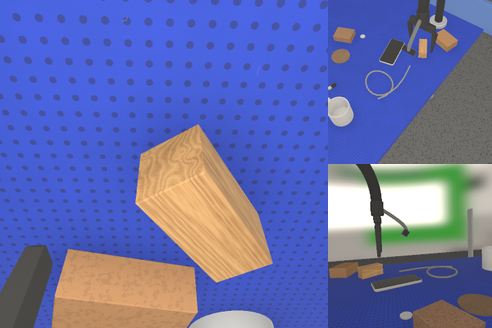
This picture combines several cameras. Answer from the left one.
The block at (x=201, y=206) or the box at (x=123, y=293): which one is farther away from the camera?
the box
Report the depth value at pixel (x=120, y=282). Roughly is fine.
9 inches
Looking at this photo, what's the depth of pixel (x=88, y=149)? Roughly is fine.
7 inches
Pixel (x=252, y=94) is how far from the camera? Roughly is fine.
6 inches
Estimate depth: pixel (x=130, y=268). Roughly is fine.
9 inches
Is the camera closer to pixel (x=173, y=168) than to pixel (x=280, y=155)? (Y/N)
Y
